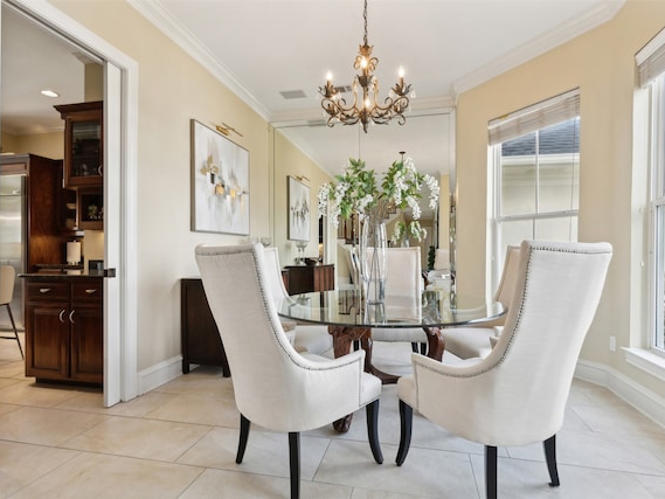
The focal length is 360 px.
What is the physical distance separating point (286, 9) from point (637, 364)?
3.58m

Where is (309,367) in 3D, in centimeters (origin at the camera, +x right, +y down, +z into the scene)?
(-9, 47, 145)

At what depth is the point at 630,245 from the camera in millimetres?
2454

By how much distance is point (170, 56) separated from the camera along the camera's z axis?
305 cm

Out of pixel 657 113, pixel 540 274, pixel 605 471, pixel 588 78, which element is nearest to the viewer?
pixel 540 274

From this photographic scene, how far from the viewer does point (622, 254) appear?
2.52m

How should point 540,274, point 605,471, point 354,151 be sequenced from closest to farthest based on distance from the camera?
1. point 540,274
2. point 605,471
3. point 354,151

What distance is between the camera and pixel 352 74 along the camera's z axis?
12.5 feet

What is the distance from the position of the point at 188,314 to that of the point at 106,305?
2.47 feet

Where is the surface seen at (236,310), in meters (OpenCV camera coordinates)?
(-0.37, 0.24, 1.42)

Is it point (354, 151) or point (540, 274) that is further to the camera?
point (354, 151)

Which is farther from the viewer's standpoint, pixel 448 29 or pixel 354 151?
pixel 354 151

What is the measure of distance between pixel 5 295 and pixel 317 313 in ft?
12.4

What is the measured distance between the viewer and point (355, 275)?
2569 millimetres

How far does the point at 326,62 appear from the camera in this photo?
141 inches

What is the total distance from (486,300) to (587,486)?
1086 mm

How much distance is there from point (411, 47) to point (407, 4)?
62cm

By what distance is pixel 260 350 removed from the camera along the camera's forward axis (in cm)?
142

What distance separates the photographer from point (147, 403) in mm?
2526

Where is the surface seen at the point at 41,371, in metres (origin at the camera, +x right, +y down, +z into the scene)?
(-2.26, 0.95, 2.89)

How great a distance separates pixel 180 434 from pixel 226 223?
2.23 meters

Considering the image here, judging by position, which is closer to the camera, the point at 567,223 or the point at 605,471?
the point at 605,471

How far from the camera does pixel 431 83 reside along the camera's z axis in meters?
4.07
